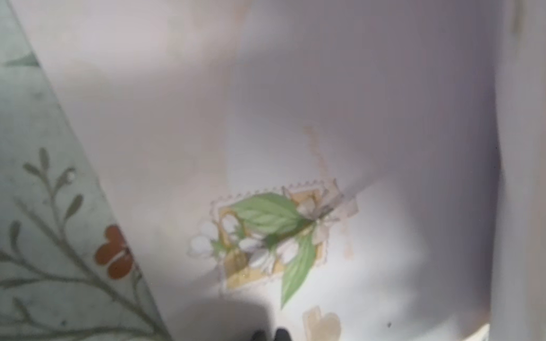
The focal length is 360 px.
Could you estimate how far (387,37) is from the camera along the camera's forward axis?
0.339 feet

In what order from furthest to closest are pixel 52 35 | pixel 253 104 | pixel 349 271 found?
pixel 349 271 → pixel 253 104 → pixel 52 35

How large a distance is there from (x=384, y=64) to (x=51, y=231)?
0.309 feet

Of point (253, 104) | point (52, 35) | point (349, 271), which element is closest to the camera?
point (52, 35)

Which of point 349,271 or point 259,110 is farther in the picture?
point 349,271

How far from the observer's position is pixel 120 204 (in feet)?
0.261

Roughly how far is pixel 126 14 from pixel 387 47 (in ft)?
0.236

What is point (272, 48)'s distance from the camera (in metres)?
0.089

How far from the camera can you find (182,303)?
0.294ft

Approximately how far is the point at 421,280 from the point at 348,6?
89 millimetres

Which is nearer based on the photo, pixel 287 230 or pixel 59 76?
pixel 59 76

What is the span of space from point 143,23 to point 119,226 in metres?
0.042

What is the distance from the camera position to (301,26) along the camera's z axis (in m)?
0.091

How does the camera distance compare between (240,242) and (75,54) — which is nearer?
(75,54)

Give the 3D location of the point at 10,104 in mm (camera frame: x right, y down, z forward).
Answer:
(-51, -12, 68)

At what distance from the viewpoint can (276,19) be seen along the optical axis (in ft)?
0.288

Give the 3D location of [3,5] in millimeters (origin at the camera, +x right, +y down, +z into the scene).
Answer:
(-51, -29, 65)

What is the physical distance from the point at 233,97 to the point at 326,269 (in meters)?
0.055

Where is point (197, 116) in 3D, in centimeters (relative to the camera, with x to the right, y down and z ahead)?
(-1.8, -1.2, 8.4)

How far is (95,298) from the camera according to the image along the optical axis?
80 millimetres

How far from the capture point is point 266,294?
0.326ft

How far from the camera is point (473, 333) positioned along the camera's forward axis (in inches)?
5.66

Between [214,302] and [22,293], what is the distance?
0.042 m
